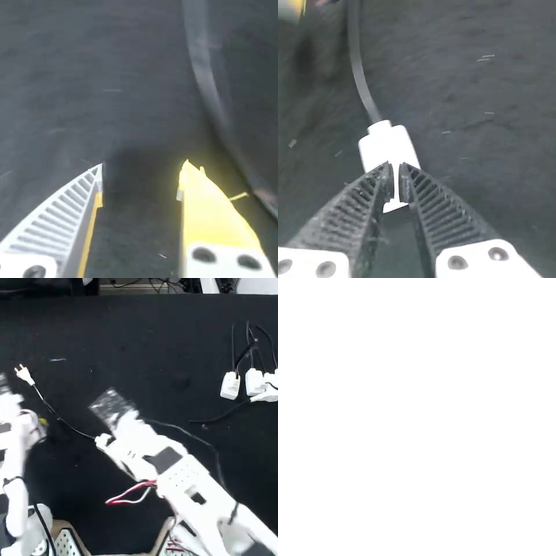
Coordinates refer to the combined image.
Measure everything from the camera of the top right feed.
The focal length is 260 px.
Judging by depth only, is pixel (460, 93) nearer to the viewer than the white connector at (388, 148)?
No.
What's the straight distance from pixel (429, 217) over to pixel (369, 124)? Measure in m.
0.102 metres.
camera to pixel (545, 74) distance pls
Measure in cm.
19.5 centimetres.
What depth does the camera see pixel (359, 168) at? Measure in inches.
7.0 inches.
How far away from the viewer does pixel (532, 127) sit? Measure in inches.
7.4 inches.
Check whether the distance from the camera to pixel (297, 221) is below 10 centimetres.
No.
